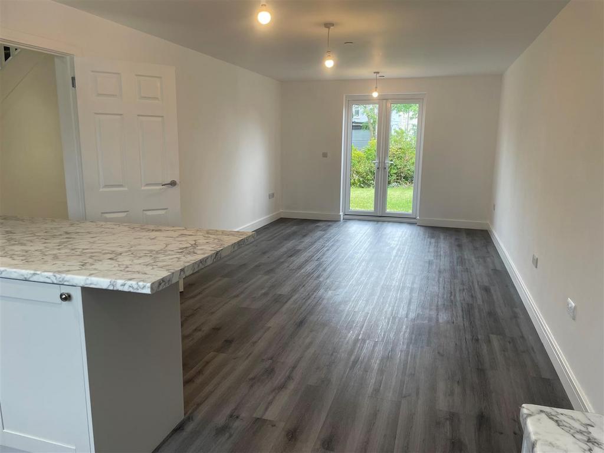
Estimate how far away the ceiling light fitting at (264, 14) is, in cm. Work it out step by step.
Edges: (264, 3), (264, 25)
True size ≈ 13.7 cm
Apparent size = 25 - 3 = 22 px
Focal length ≈ 420 px
Distance from the camera = focal length · true size / apparent size = 420 · 13.7 / 22 = 261.5 cm
